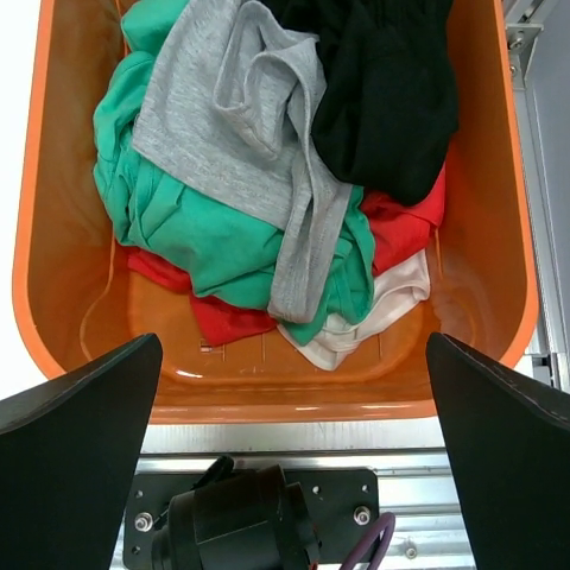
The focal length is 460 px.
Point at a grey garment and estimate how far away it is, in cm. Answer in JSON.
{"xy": [245, 118], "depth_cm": 26.2}
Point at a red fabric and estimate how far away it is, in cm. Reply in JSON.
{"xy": [401, 228], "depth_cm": 33.9}
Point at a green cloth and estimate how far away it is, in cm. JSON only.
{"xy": [227, 248], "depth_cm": 30.3}
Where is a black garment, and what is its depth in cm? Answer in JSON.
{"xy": [385, 124], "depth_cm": 26.4}
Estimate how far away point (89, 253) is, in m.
0.306
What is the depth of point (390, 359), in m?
0.378
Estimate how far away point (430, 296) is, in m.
0.379
